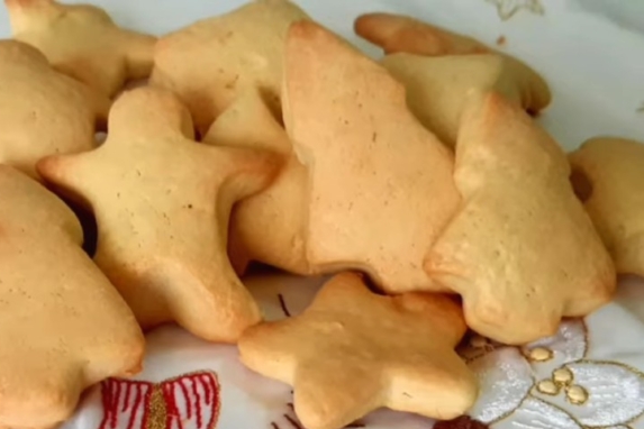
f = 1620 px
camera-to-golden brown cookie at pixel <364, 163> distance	42.2cm
